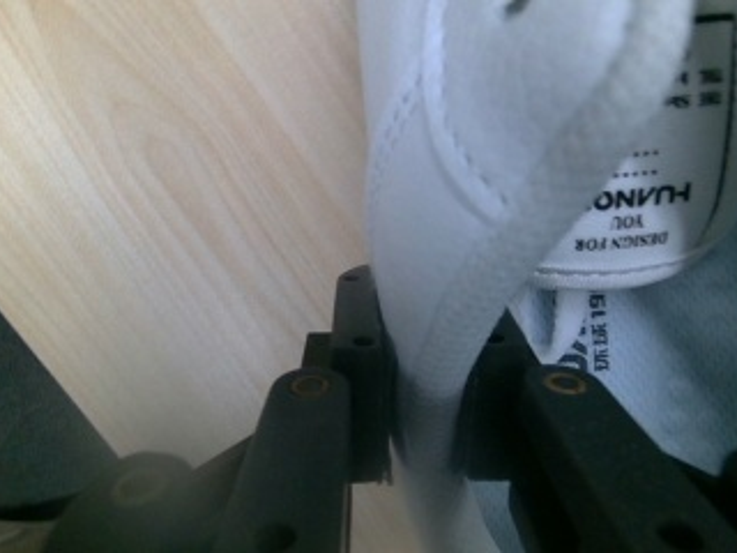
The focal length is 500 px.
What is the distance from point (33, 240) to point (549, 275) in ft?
0.50

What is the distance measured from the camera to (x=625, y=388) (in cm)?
9.5

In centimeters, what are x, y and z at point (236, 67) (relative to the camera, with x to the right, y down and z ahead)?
(-3.8, -6.1, 14.5)

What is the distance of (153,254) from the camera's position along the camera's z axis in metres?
0.15

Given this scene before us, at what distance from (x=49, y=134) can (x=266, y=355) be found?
0.308ft

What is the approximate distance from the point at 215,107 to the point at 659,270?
123 millimetres

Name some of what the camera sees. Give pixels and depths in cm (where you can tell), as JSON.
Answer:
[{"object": "padded white collar", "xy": [443, 355]}, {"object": "printed tongue label", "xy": [664, 194], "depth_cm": 8.4}]

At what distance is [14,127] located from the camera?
15.0cm

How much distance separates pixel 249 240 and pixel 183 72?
53mm

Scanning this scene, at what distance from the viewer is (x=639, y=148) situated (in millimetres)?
82

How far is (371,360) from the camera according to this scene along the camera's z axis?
77 mm

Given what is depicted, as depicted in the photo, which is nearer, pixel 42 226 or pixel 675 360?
pixel 675 360

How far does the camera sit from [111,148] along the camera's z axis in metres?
0.15

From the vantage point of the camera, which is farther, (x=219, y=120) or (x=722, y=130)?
(x=219, y=120)

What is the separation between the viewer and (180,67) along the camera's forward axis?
14.5 centimetres

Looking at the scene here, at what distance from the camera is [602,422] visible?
0.06m

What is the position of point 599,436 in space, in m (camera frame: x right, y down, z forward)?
(0.028, 0.020, 0.061)
